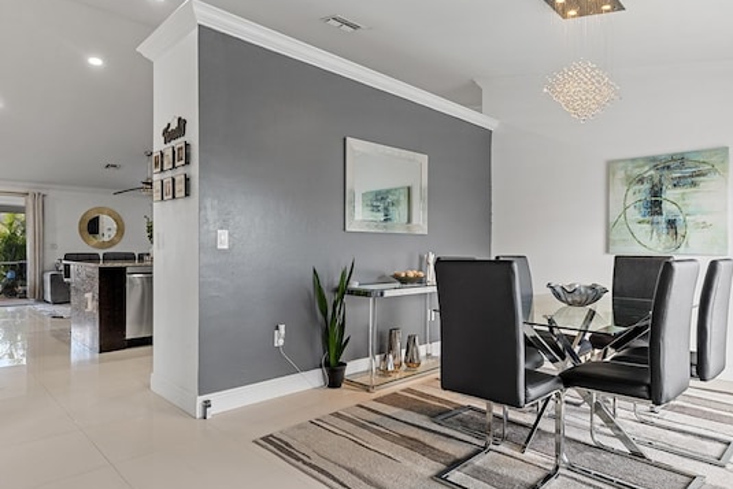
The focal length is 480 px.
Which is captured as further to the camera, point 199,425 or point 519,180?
point 519,180

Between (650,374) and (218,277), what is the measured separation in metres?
2.43

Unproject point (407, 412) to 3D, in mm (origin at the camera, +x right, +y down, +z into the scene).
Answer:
(263, 1090, 3101)

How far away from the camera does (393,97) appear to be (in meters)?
4.40

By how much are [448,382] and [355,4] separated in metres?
2.65

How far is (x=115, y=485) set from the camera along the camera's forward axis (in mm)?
2078

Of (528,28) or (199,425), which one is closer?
(199,425)

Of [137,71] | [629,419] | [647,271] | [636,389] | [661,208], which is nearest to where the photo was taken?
[636,389]

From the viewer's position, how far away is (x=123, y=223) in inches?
433

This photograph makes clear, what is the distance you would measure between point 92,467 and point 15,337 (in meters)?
4.28

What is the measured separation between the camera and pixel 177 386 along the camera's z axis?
3.18 metres

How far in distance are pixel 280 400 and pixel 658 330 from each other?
7.68ft

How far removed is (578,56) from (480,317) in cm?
323

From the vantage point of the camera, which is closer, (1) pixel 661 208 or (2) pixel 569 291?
(2) pixel 569 291

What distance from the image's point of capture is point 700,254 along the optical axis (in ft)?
13.9

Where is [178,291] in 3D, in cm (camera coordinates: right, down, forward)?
(-127, 32, 320)

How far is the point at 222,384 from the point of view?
3108 mm

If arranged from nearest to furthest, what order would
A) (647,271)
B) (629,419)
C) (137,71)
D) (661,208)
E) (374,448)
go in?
(374,448) → (629,419) → (647,271) → (661,208) → (137,71)

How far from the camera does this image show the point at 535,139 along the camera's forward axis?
5248 mm

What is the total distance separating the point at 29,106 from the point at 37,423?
4.79 meters

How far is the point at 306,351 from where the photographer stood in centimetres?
362

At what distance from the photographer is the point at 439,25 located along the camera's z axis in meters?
3.76

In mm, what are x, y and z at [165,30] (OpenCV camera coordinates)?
(-1344, -1424, 3181)
